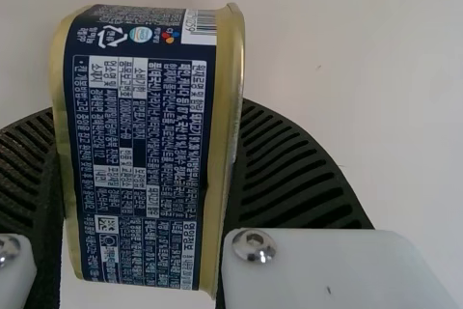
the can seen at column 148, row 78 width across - 4.8 centimeters
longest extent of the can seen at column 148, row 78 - 8.4 centimeters
